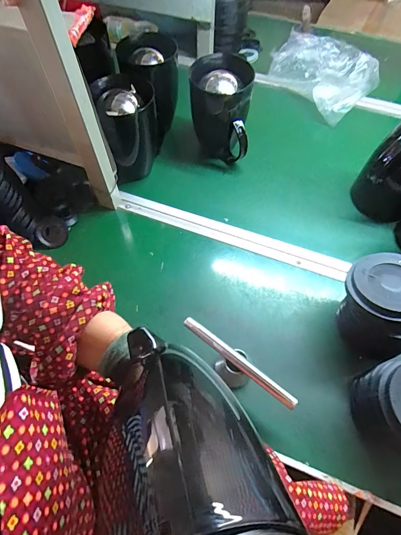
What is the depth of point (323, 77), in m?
0.806
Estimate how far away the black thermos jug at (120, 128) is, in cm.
68.0
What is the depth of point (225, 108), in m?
0.654
